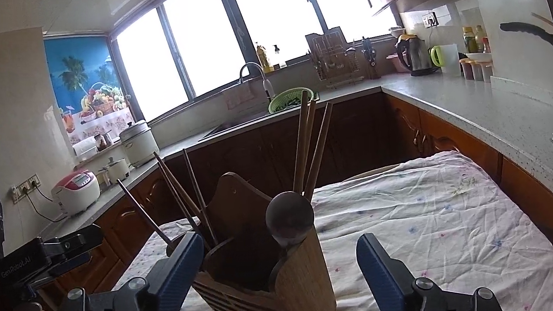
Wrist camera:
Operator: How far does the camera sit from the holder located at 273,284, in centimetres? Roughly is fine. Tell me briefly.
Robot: The holder located at 273,284 sits 15 centimetres from the camera.
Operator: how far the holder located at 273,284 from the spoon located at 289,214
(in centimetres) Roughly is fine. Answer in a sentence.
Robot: As the crow flies, the holder located at 273,284 to the spoon located at 289,214 is 5 centimetres.
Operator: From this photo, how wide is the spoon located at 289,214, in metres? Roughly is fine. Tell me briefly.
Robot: The spoon located at 289,214 measures 0.04 metres across.
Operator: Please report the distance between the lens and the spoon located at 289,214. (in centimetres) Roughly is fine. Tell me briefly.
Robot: The depth of the spoon located at 289,214 is 16 centimetres.
